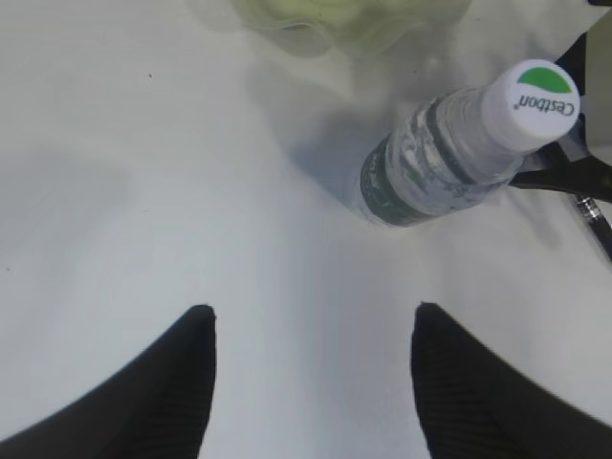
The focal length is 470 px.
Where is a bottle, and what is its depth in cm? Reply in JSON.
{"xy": [466, 142], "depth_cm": 20.4}
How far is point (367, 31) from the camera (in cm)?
36.0
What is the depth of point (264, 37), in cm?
35.1
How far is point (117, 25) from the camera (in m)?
0.34
